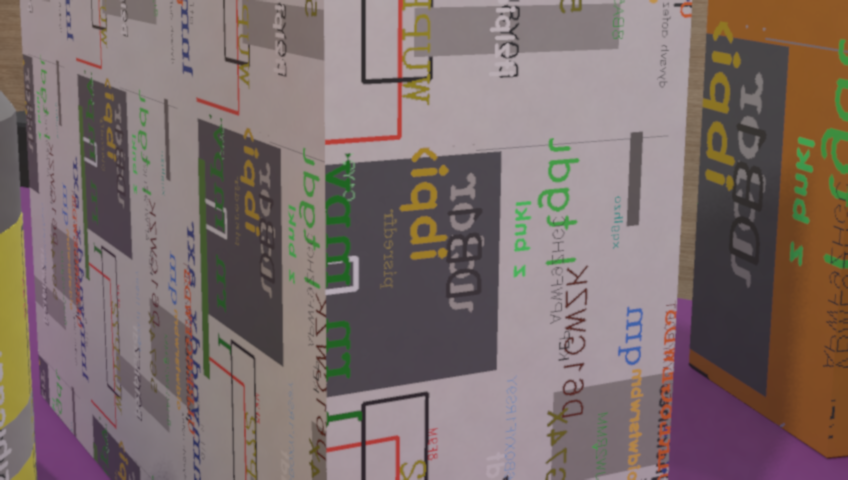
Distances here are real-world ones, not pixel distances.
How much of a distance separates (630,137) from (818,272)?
120 mm

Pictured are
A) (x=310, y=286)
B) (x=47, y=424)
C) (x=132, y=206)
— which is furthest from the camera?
(x=47, y=424)

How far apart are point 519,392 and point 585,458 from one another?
1.7 centimetres

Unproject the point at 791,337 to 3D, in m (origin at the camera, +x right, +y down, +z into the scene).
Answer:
(0.083, 0.022, 0.317)

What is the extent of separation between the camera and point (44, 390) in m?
0.337

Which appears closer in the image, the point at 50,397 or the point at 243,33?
the point at 243,33

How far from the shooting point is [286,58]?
0.614 ft

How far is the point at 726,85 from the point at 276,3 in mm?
179

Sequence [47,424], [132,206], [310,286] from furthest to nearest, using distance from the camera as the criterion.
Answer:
[47,424]
[132,206]
[310,286]

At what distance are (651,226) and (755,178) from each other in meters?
0.131

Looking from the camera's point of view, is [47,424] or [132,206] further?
[47,424]

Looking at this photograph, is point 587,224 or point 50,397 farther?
point 50,397

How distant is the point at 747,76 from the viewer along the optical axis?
331 millimetres

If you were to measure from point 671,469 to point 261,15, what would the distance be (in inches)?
6.02

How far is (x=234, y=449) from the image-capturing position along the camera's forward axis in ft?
0.723

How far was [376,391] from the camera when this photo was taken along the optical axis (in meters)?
0.190

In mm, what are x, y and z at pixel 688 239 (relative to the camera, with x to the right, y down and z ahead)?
(479, -1, 2555)

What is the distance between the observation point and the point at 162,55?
0.233m

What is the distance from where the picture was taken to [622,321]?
0.207 m

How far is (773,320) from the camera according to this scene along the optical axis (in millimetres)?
325

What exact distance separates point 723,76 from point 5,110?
215 mm

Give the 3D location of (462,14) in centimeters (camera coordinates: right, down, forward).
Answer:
(0.5, -3.0, 18.5)

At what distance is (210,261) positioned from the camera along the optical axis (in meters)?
0.222
